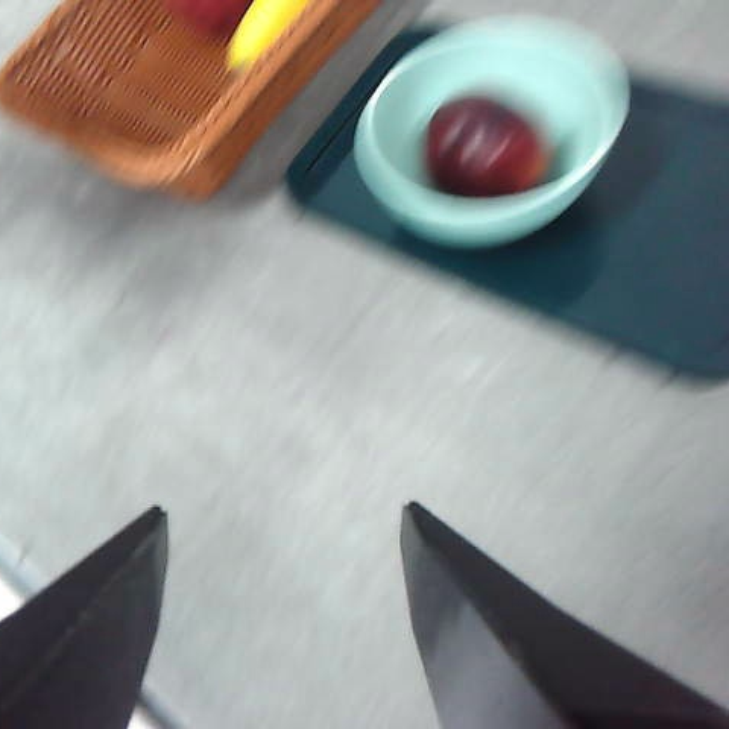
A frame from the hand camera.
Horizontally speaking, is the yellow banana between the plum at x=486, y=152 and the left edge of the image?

Yes.

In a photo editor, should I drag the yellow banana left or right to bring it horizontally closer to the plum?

Right.

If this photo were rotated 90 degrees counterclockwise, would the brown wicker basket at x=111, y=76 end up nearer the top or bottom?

Bottom.

